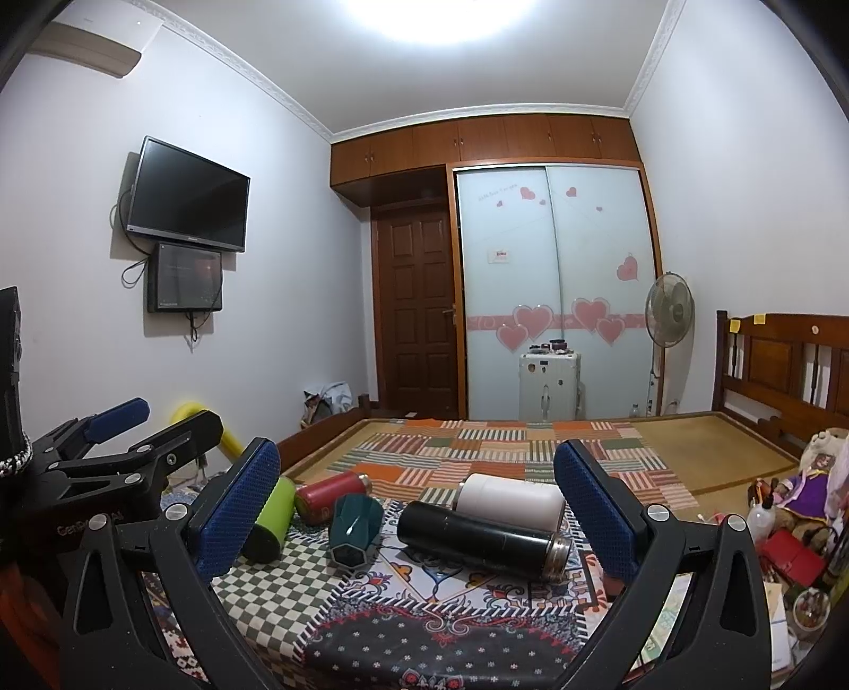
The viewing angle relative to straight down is 87 degrees.
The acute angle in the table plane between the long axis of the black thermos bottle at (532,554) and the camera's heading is 57 degrees.
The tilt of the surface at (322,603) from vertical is 90 degrees.
